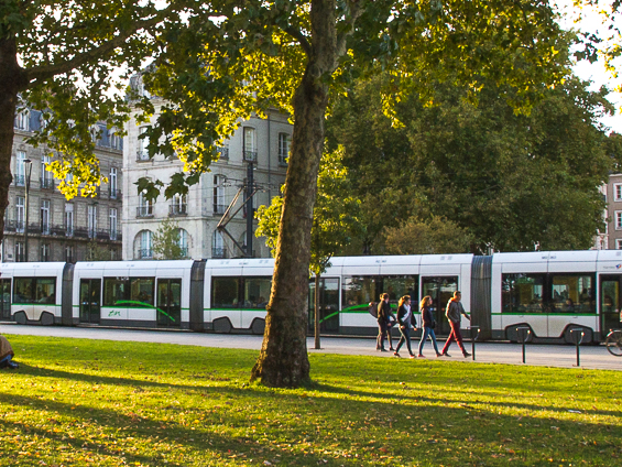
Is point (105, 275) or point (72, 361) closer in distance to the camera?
point (72, 361)

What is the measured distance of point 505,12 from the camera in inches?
734

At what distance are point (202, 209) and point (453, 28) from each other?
142 feet

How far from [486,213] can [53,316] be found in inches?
853

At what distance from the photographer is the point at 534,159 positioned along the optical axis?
49.8 m

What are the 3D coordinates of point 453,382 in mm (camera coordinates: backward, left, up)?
(-16633, -2419, -2584)

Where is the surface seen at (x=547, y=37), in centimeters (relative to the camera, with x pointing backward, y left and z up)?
(-1863, -446, 373)

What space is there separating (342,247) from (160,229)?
29.0 metres

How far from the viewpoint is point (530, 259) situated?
33.0 m

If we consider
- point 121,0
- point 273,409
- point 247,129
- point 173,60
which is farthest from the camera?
point 247,129

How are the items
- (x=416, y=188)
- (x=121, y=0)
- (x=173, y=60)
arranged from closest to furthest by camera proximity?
(x=173, y=60) < (x=121, y=0) < (x=416, y=188)

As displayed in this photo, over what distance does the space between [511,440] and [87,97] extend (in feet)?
43.2

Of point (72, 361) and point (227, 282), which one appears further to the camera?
point (227, 282)

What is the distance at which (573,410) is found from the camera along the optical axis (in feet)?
41.8

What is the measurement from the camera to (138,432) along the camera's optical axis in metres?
9.66

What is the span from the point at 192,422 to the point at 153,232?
4847cm

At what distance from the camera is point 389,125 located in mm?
47497

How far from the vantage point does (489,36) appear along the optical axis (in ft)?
61.6

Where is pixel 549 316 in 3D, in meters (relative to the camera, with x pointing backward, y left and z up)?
(-32.66, -7.90, -2.79)

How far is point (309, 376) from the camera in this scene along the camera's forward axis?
16.0 metres

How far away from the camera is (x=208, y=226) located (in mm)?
61280

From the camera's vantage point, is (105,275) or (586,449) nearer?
(586,449)

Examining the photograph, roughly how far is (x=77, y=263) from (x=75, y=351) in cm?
2170
